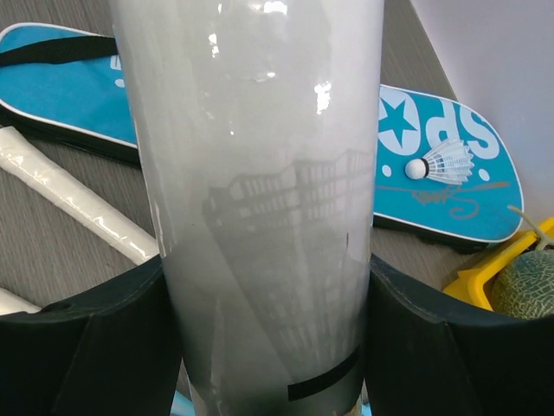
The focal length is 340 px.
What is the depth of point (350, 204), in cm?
7.8
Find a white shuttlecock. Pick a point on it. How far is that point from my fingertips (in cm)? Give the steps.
Where the fingertips would meet: at (271, 248), depth ≈ 14.9 cm
White shuttlecock: at (447, 164), depth ≈ 43.2 cm
Forward = object depth − fingertip depth = 43.2 − 14.9 = 28.3 cm
Right of the fingertips ≈ 21.9 cm
Down from the fingertips ≈ -7.4 cm
Straight-line distance = √(forward² + right² + down²) = √(28.3² + 21.9² + (-7.4)²) = 36.5 cm
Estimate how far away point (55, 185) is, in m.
0.261
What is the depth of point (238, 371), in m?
0.087
